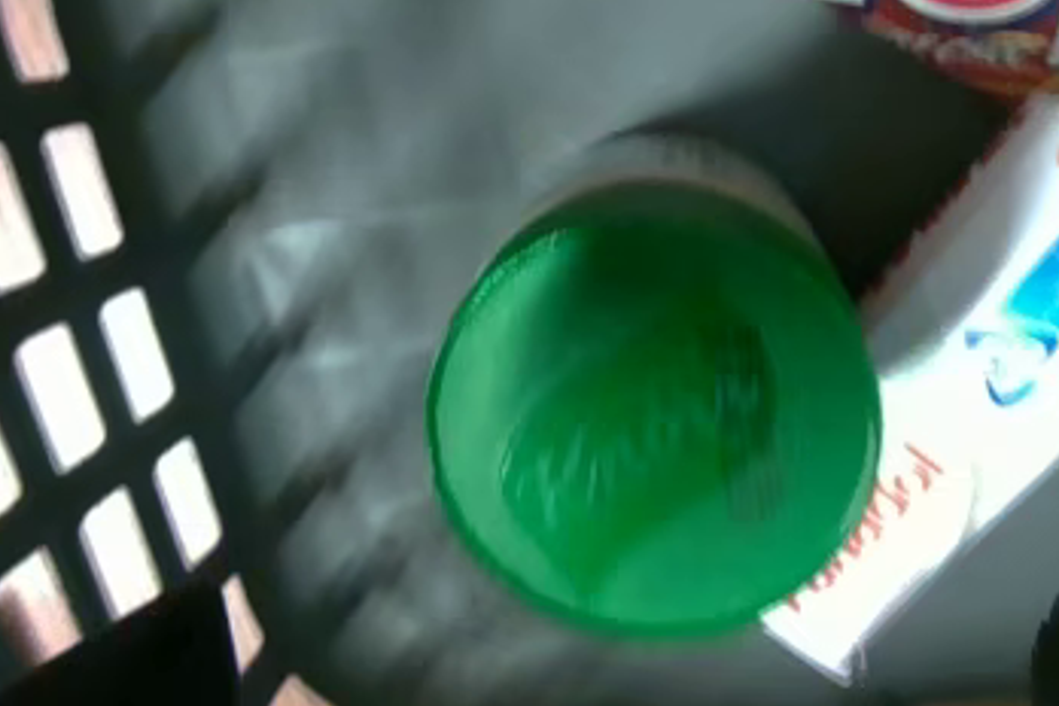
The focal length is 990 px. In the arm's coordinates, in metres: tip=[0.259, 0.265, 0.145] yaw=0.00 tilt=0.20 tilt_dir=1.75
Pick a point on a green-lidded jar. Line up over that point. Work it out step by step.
Green-lidded jar: at (655, 406)
Spot straight below the gripper: (630, 454)
Error right in the picture ≈ 0.003 m
Error up in the picture ≈ 0.007 m
Picture right, in the arm's axes = (cos(yaw), sin(yaw)) = (cos(0.00), sin(0.00)) = (1.000, 0.000)
Picture up, in the arm's axes = (-sin(yaw), cos(yaw)) = (0.000, 1.000)
Move = error right * picture right + error up * picture up = 0.003 * (1.000, 0.000) + 0.007 * (0.000, 1.000) = (0.003, 0.007) m
Goal = tip + move = (0.259, 0.265) + (0.003, 0.007) = (0.262, 0.272) m
Distance to move = sqrt(0.003^2 + 0.007^2) = 0.008 m
Lined up to begin with (within 0.02 m)? 0.008 < 0.02, so yes
